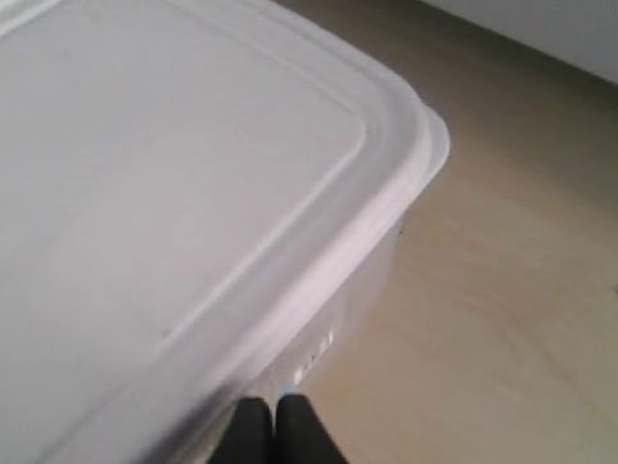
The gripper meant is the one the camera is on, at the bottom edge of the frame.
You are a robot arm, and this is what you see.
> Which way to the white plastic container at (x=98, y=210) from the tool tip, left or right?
left
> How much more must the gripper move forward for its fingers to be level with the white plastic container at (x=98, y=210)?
4.1 cm
